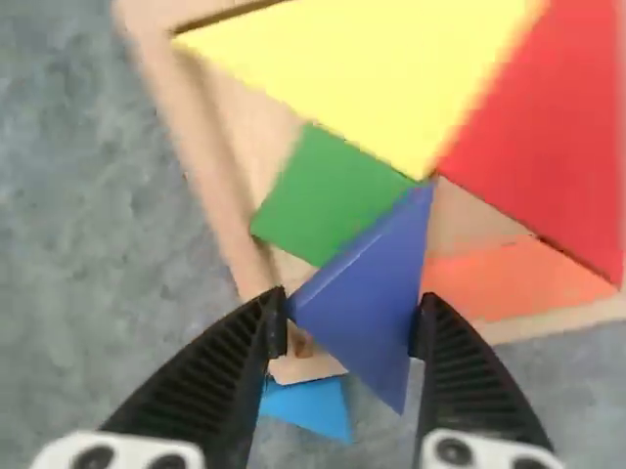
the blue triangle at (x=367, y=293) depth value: 12.2 centimetres
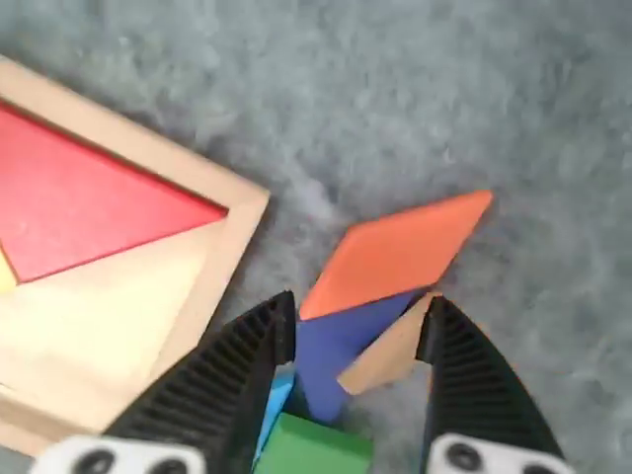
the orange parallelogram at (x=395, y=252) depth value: 14.7 centimetres
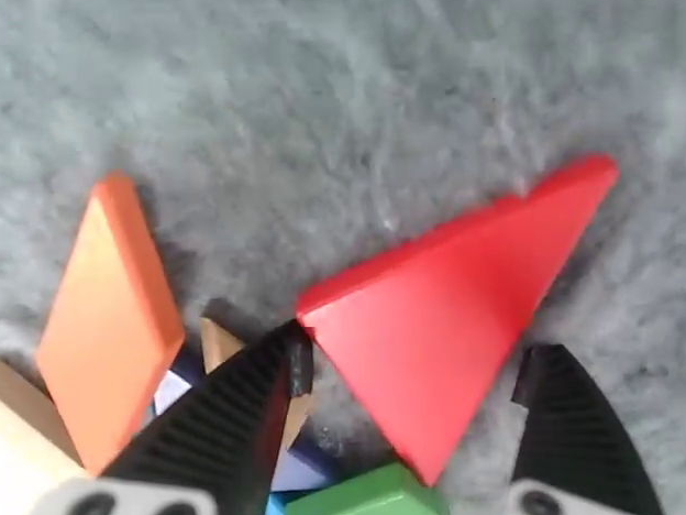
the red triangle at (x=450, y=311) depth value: 10.7 centimetres
